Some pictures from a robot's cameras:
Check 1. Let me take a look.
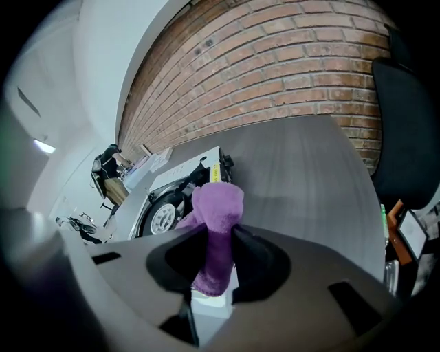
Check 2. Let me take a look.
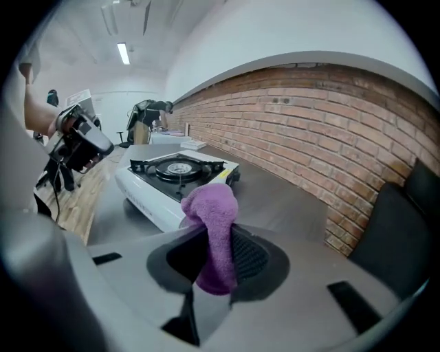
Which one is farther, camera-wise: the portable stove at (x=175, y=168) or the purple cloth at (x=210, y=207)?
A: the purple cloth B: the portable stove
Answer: B: the portable stove
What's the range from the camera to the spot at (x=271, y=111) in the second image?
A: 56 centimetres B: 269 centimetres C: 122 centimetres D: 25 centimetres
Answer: A: 56 centimetres
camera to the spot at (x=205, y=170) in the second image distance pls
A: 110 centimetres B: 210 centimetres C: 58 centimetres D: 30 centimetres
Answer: D: 30 centimetres
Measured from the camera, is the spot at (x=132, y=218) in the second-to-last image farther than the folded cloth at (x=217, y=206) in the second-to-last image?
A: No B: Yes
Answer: B: Yes
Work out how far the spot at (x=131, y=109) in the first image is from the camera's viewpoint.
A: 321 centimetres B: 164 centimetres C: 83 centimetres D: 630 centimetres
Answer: C: 83 centimetres
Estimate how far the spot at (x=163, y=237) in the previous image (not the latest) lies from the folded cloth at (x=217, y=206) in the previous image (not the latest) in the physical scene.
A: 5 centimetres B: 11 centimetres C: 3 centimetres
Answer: A: 5 centimetres
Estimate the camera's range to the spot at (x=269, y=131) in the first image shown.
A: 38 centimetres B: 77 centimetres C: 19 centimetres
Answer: A: 38 centimetres
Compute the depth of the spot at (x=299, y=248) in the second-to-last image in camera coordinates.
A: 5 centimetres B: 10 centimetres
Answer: A: 5 centimetres
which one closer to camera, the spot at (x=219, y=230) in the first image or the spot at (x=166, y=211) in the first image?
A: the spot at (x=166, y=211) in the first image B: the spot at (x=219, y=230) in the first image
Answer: B: the spot at (x=219, y=230) in the first image
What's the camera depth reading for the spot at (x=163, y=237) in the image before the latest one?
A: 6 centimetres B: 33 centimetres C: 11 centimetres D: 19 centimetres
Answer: A: 6 centimetres
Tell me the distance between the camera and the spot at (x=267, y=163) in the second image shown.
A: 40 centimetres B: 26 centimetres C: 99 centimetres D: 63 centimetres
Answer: D: 63 centimetres
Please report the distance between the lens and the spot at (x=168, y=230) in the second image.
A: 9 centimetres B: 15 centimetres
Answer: B: 15 centimetres
